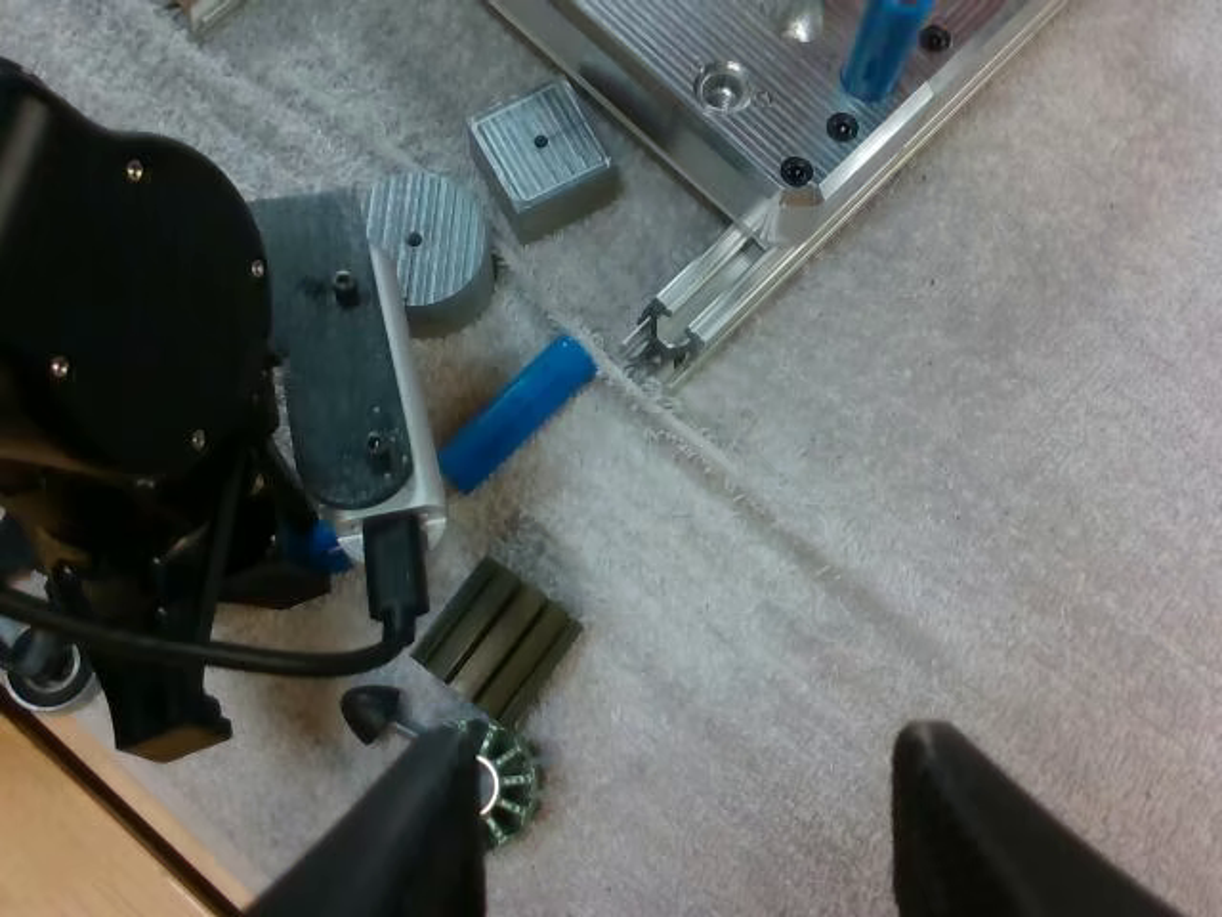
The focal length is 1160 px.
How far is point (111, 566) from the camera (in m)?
0.262
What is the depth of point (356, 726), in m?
0.371
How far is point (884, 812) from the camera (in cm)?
38.1
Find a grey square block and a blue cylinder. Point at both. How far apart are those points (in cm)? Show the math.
Grey square block: at (545, 163), depth ≈ 40.3 cm
Blue cylinder: at (562, 371), depth ≈ 39.9 cm
Gap in the image plane ≈ 7.3 cm
Depth gap = 40.3 - 39.9 = 0.4 cm
Distance = √(gap in the image plane² + depth gap²) = √(7.3² + 0.4²) = 7.3 cm
